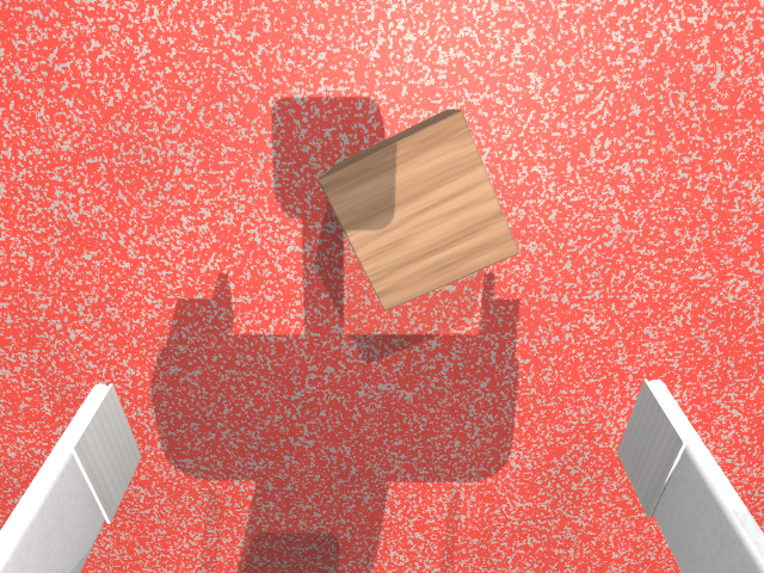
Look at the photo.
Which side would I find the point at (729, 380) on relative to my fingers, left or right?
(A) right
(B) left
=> (A) right
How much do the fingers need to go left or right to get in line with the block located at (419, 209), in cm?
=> Right by 1.4cm.
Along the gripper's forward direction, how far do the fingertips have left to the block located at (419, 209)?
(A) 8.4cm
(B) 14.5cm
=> (A) 8.4cm
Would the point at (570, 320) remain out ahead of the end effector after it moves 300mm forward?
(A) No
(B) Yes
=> (A) No
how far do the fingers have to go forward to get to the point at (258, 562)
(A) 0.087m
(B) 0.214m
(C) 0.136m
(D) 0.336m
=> (A) 0.087m
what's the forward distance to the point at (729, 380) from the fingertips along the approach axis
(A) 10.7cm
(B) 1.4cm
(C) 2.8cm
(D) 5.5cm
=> (A) 10.7cm
